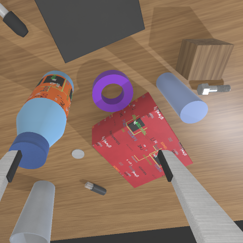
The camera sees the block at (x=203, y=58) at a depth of 21.8 cm.
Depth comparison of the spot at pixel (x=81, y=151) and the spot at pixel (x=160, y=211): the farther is the spot at pixel (x=160, y=211).
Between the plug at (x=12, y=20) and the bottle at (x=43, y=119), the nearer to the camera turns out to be the bottle.
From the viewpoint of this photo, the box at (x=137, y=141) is 26.1 cm away.
